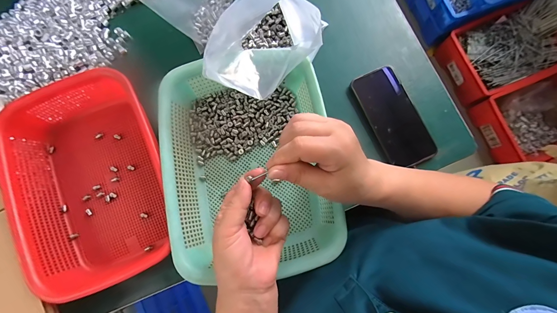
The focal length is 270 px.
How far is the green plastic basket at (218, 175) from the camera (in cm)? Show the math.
Edges: (201, 60), (201, 285)
Physical size across the view ≈ 32.4 cm
Size in the image = 285 - 60 = 225 px
Distance = focal length × physical size / size in the image = 270 × 32.4 / 225 = 38.9 cm
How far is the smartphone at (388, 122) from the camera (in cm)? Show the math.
Edges: (370, 72), (417, 164)
Physical size across the view ≈ 16.2 cm
Size in the image = √((417 - 370)² + (164 - 72)²) = 103 px
Distance = focal length × physical size / size in the image = 270 × 16.2 / 103 = 42.5 cm
